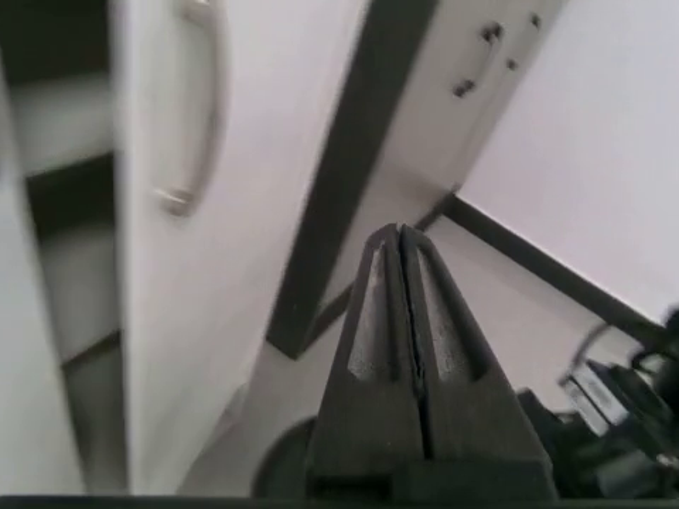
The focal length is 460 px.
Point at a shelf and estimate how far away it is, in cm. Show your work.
Location: (60, 126)
Endpoints: (57, 80), (72, 162)
Span in the image = √((72 − 57)² + (162 − 80)²) = 83 px
Real span ≈ 4.1 cm
Depth = focal length × real span / span in the image = 460 × 4.1 / 83 = 22.7 cm
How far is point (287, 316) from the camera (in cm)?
89.7
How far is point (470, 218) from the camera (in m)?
1.342
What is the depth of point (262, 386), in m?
0.908
